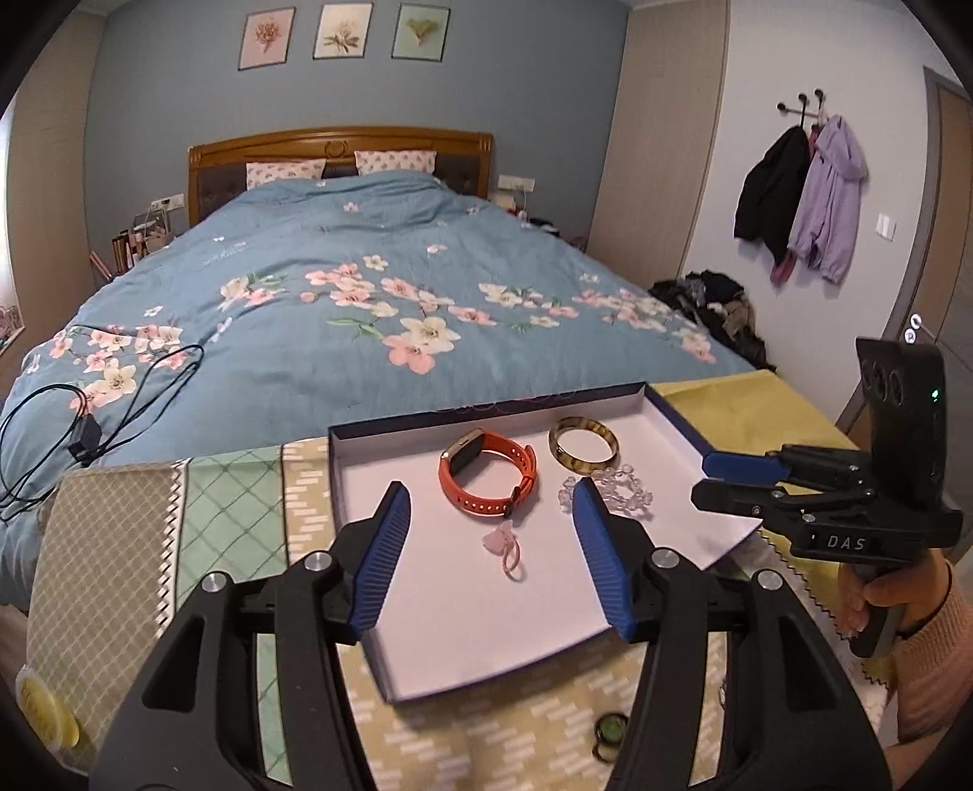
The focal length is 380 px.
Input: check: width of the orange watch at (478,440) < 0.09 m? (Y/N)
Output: Y.
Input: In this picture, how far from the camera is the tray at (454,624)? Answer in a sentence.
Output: The tray at (454,624) sits about 0.177 m away.
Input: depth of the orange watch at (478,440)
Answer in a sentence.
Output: It's 0.272 m away.
